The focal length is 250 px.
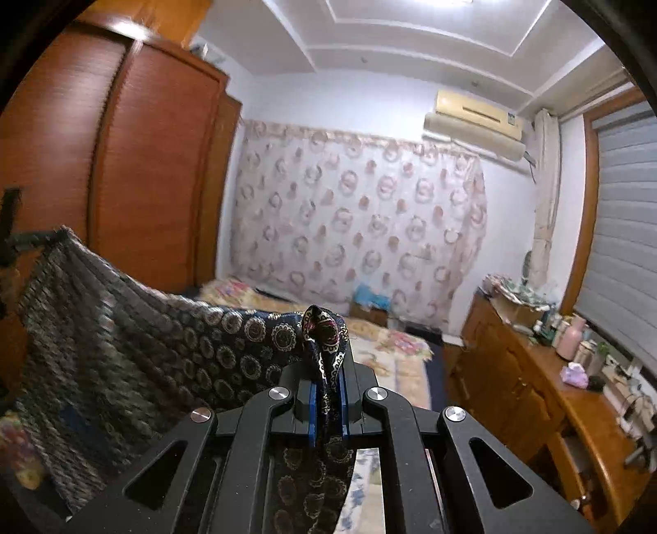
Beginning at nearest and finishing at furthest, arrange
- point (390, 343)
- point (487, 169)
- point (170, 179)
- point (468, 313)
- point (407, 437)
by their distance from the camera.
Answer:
1. point (407, 437)
2. point (170, 179)
3. point (390, 343)
4. point (487, 169)
5. point (468, 313)

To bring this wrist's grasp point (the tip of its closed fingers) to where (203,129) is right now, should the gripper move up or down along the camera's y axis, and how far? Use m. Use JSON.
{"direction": "up", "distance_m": 0.888}

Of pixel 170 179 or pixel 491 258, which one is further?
pixel 491 258

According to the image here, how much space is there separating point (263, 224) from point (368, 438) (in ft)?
7.741

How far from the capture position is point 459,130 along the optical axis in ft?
5.092

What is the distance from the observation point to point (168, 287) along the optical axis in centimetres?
125.5

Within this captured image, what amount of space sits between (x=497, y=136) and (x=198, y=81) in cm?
209.6

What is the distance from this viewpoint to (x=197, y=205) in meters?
1.321

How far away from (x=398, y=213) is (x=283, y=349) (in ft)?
6.678

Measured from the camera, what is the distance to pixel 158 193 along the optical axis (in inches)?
39.51

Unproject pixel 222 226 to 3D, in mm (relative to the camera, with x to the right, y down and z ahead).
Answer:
(-1022, -553, 2333)

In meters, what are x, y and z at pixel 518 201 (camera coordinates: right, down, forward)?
(1.649, -0.707, 1.664)

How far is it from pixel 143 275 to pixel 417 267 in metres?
1.939

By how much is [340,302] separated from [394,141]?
1.462 metres

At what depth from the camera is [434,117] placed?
1.561 m

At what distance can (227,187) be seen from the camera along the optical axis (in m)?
2.216

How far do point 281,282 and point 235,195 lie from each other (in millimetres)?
963

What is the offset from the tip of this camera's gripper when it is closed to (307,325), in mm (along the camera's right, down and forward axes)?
(-9, -18, -18)

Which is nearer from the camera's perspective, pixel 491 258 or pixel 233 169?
pixel 491 258

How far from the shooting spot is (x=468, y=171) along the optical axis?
172.5 cm

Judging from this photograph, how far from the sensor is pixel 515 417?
896 millimetres

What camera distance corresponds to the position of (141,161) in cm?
82.1

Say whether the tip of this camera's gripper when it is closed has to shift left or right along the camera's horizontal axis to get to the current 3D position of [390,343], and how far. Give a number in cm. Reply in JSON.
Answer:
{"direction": "right", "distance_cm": 35.5}

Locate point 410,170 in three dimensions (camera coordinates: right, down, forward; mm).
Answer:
(681, -912, 1859)

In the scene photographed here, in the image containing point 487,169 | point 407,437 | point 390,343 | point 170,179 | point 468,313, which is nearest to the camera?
point 407,437

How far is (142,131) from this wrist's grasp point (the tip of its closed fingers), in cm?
122.8
